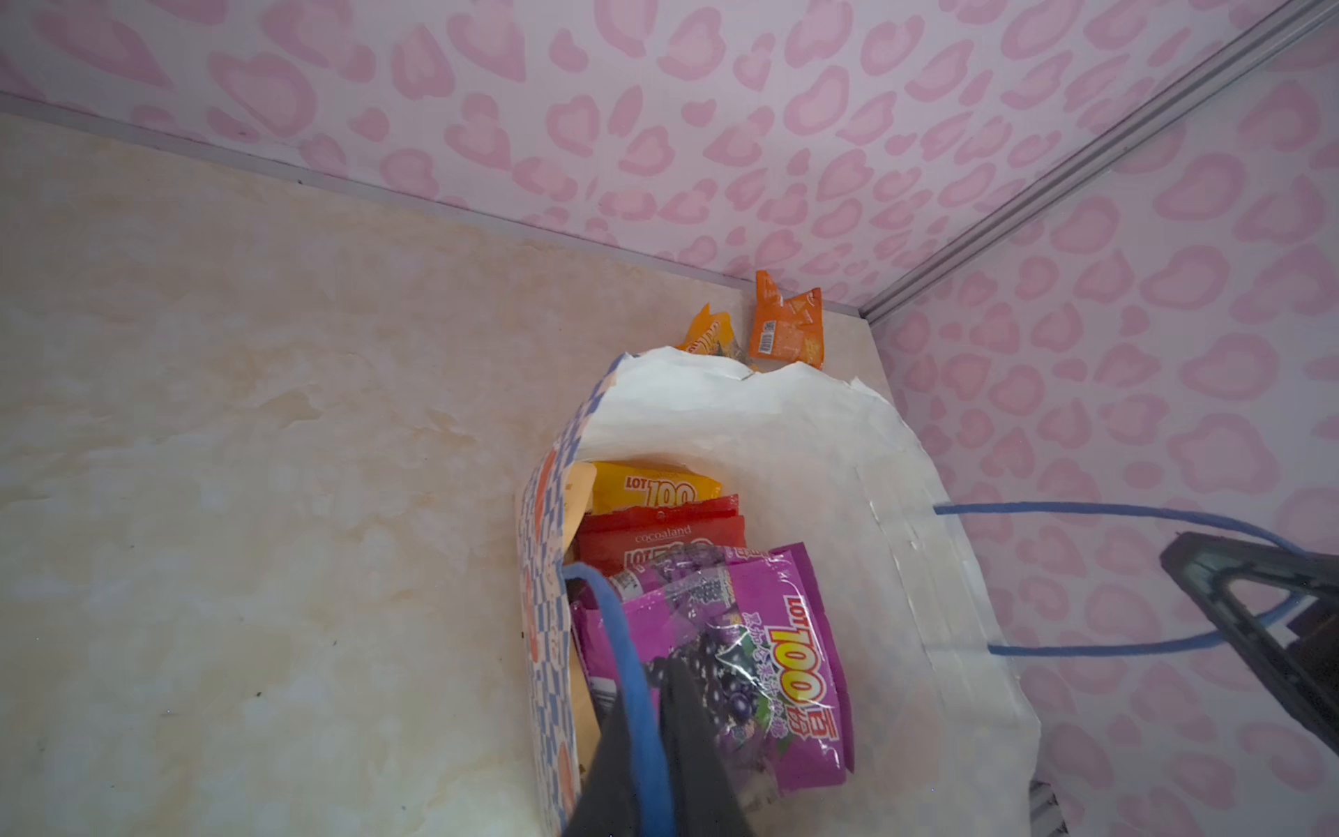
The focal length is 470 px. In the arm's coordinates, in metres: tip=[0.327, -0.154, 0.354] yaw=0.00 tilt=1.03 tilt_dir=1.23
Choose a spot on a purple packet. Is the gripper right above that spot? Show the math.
Purple packet: at (722, 608)
Going straight down, the gripper lands at: (431, 681)
Offset right in the picture ≈ 0.138 m
Offset up in the picture ≈ 0.036 m
Picture right, in the arm's axes = (cos(yaw), sin(yaw)) = (cos(0.00), sin(0.00)) = (1.000, 0.000)
Picture up, in the arm's axes = (-sin(yaw), cos(yaw)) = (0.000, 1.000)
Move = offset right × picture right + offset up × picture up = 0.138 × (1.000, 0.000) + 0.036 × (0.000, 1.000) = (0.138, 0.036) m
Target = tip + move = (0.327, -0.154) + (0.138, 0.036) = (0.465, -0.118) m
Length of the move = √(0.138² + 0.036²) = 0.143 m
Lined up (within 0.02 m)? 0.143 ≥ 0.02, so no
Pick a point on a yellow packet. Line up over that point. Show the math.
Yellow packet: at (630, 486)
Going straight down, the gripper lands at: (431, 681)
Offset right in the picture ≈ 0.126 m
Offset up in the picture ≈ 0.142 m
Picture right, in the arm's axes = (cos(yaw), sin(yaw)) = (cos(0.00), sin(0.00)) = (1.000, 0.000)
Picture up, in the arm's axes = (-sin(yaw), cos(yaw)) = (0.000, 1.000)
Move = offset right × picture right + offset up × picture up = 0.126 × (1.000, 0.000) + 0.142 × (0.000, 1.000) = (0.126, 0.142) m
Target = tip + move = (0.327, -0.154) + (0.126, 0.142) = (0.453, -0.012) m
Length of the move = √(0.126² + 0.142²) = 0.190 m
Lined up to begin with (within 0.02 m)? 0.190 ≥ 0.02, so no
